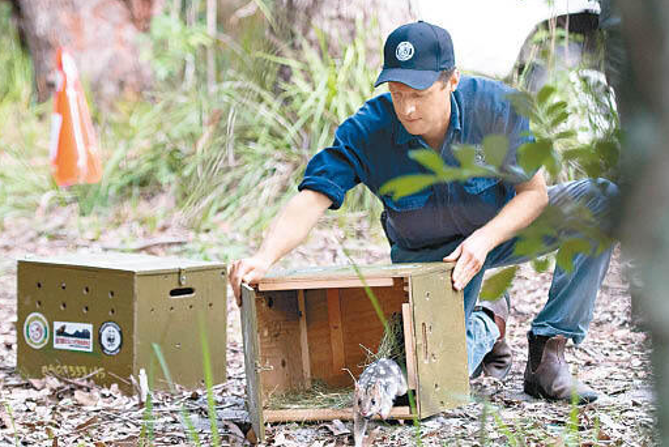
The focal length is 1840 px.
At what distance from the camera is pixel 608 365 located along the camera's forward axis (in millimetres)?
6631

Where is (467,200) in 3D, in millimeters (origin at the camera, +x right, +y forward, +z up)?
(426, 5912, 73)

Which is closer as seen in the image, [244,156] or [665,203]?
[665,203]

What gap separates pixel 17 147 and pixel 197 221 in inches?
152

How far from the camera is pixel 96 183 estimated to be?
12162 mm

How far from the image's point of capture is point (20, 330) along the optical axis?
6653 millimetres

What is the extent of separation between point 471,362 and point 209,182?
17.9ft

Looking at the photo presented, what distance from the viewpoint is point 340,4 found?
1134 cm

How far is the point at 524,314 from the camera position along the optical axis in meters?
8.41

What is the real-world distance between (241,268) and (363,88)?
5.71 metres

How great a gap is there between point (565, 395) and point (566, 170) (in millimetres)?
3623

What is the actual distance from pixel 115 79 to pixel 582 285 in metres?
11.3

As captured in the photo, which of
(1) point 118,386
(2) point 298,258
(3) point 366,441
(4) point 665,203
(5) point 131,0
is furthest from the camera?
(5) point 131,0

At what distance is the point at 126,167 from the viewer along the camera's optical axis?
12.2m

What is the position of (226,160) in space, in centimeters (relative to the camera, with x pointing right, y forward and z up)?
(-66, 1128, 39)

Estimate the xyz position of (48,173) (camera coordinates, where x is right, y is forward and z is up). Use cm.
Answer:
(-197, 1269, 35)

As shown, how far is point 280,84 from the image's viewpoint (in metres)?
11.4

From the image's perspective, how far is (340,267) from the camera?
5627 mm

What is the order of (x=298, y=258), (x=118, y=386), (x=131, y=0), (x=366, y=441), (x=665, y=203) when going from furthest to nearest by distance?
(x=131, y=0) > (x=298, y=258) > (x=118, y=386) > (x=366, y=441) > (x=665, y=203)

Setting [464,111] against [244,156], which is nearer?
[464,111]

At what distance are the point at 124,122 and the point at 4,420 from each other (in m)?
7.73

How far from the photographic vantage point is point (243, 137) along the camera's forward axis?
11432mm

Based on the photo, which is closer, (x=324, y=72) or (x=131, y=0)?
(x=324, y=72)
